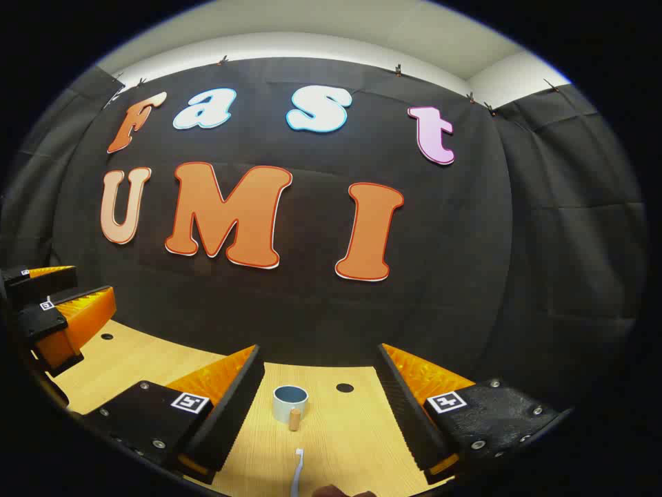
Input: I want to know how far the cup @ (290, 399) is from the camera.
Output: 393 millimetres
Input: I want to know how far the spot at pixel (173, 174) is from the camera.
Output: 508 millimetres
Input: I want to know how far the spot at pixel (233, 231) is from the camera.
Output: 548 millimetres
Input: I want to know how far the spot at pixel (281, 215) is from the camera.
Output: 568 millimetres
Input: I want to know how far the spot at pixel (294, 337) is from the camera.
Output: 622 millimetres
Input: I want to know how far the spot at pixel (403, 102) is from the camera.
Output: 631 millimetres
